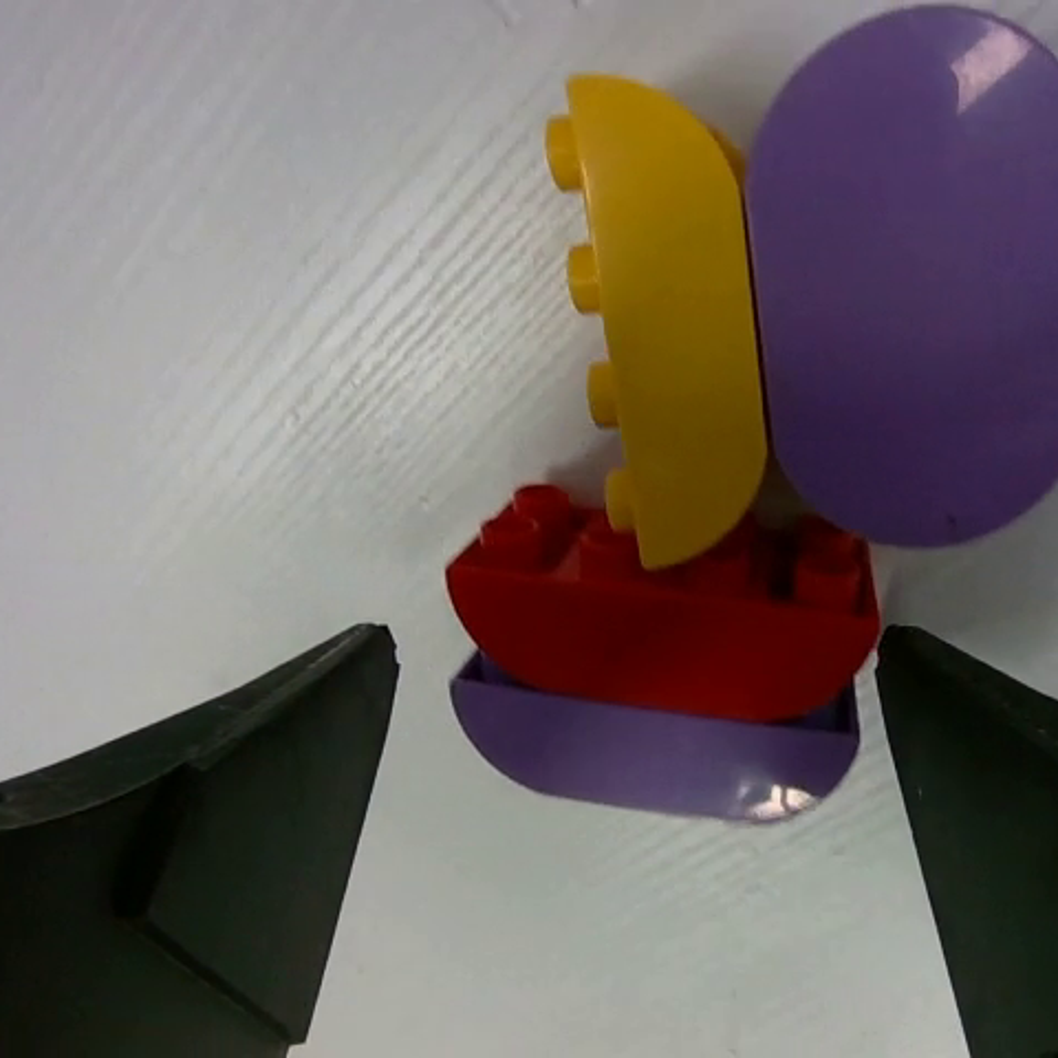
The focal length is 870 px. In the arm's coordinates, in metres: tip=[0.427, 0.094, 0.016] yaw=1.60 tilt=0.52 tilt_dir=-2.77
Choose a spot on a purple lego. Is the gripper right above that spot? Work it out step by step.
Purple lego: pixel (920, 164)
Spot straight below the gripper: (631, 646)
Gap right in the image ≈ 0.038 m
Gap up in the image ≈ 0.076 m
Image right, in the arm's axes = (cos(yaw), sin(yaw)) = (cos(1.60), sin(1.60)) = (-0.029, 1.000)
Image up, in the arm's axes = (-sin(yaw), cos(yaw)) = (-1.000, -0.029)
Move = gap right × image right + gap up × image up = 0.038 × (-0.029, 1.000) + 0.076 × (-1.000, -0.029) = (-0.077, 0.036) m
New position = tip + move = (0.427, 0.094) + (-0.077, 0.036) = (0.350, 0.130) m
Length of the move = √((-0.077)² + 0.036²) = 0.085 m
Lined up (within 0.02 m)? 0.085 ≥ 0.02, so no
